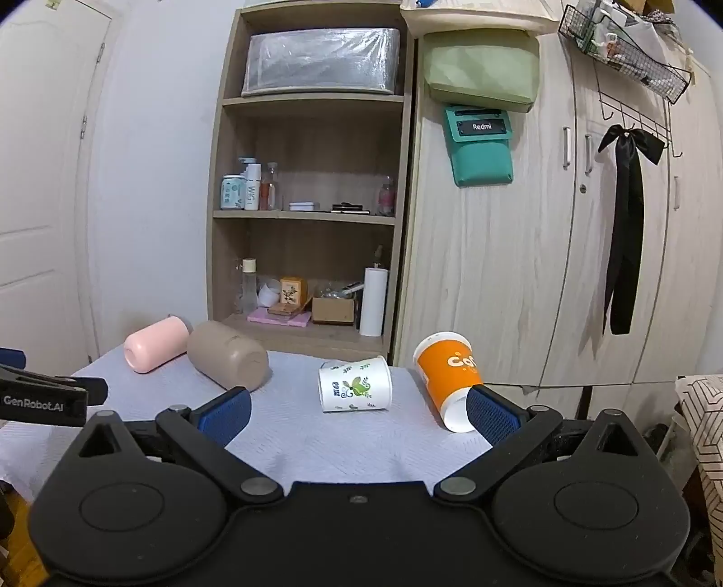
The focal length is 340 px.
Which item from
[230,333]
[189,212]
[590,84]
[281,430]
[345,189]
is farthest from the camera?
[189,212]

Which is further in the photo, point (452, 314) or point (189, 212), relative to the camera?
point (189, 212)

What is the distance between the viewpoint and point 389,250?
3.278ft

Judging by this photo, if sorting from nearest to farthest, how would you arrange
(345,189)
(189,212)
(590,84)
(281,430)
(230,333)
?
(281,430) → (230,333) → (590,84) → (345,189) → (189,212)

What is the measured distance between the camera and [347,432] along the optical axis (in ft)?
1.191

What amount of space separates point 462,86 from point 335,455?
654 mm

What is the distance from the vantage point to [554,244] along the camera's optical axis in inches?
26.50

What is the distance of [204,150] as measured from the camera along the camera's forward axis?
105.4 centimetres

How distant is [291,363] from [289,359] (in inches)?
0.59

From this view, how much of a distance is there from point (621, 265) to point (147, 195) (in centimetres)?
157.9

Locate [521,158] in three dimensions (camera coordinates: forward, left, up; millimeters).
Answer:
(628, -357, 341)

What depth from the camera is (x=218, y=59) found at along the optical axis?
94.6 cm

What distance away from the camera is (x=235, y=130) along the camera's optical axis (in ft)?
2.617

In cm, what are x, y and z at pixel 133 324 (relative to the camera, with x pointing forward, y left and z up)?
(126.5, 102.0, -5.5)

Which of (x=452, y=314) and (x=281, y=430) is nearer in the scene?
(x=281, y=430)

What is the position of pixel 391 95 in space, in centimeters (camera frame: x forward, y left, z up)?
(67.2, -7.4, 51.0)

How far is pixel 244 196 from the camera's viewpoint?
795 millimetres

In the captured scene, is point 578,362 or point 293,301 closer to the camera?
point 578,362

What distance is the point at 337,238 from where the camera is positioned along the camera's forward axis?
105.2 centimetres

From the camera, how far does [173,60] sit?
93.5 centimetres

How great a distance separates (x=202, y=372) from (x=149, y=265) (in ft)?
3.387

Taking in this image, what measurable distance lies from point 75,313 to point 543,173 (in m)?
1.778

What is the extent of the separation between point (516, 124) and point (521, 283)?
36.8 cm
